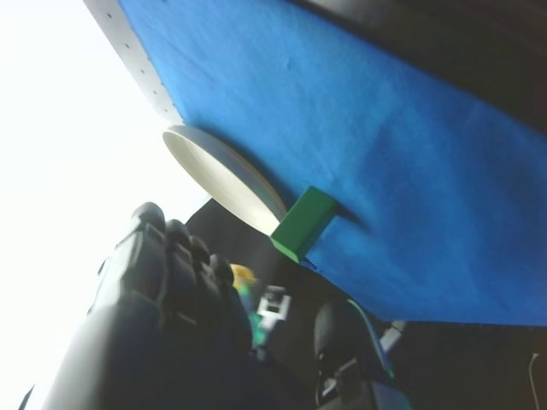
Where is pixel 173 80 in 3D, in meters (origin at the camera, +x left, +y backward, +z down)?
(0.093, -0.254, -0.133)

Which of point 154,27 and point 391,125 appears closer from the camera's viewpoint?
point 391,125

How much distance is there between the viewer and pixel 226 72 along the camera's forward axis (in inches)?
7.26

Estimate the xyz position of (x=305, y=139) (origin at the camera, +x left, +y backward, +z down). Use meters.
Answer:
(-0.016, -0.193, -0.060)

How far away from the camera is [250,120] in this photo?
220 millimetres

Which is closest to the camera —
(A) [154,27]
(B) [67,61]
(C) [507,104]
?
(C) [507,104]

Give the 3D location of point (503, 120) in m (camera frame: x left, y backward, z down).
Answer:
(-0.076, -0.097, -0.038)

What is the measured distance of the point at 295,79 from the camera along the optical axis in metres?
0.15

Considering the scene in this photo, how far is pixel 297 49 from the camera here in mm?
130

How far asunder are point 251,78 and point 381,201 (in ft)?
0.37

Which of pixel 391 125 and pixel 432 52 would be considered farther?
pixel 391 125

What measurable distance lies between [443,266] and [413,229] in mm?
43

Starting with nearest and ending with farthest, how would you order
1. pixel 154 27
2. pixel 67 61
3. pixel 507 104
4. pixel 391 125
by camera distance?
pixel 507 104, pixel 391 125, pixel 154 27, pixel 67 61

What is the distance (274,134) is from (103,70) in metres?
0.26

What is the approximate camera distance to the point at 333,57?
120 millimetres

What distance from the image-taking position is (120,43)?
0.881 feet

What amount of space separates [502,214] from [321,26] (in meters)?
0.12

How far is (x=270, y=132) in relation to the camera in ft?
0.71

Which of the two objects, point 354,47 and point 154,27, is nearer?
point 354,47

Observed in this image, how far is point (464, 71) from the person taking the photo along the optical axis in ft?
0.30

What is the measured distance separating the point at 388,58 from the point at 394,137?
0.04 m

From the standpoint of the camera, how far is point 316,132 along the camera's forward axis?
0.582ft

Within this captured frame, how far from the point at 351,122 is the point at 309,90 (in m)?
0.03
